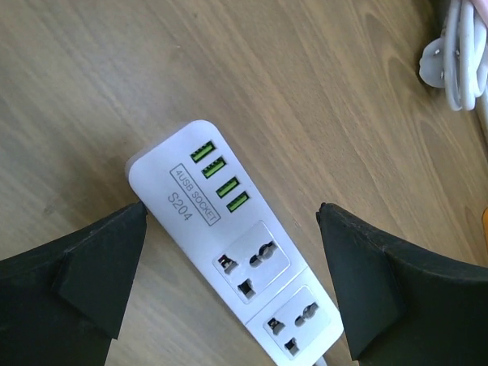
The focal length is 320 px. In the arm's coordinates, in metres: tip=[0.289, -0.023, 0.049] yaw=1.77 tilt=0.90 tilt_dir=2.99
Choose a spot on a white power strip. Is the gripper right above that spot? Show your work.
White power strip: at (190, 179)
Where the gripper would land: (225, 207)
Gap right in the picture ≈ -0.017 m
Gap up in the picture ≈ 0.015 m
Picture right, in the arm's axes = (cos(yaw), sin(yaw)) = (cos(1.77), sin(1.77)) = (-0.198, 0.980)
Picture up, in the arm's axes = (-sin(yaw), cos(yaw)) = (-0.980, -0.198)
Move = gap right × picture right + gap up × picture up = -0.017 × (-0.198, 0.980) + 0.015 × (-0.980, -0.198) = (-0.011, -0.020) m
New position = tip + move = (0.289, -0.023) + (-0.011, -0.020) = (0.278, -0.043) m
Distance to move = √((-0.011)² + (-0.020)²) = 0.023 m
Lined up (within 0.02 m)? 0.023 ≥ 0.02, so no
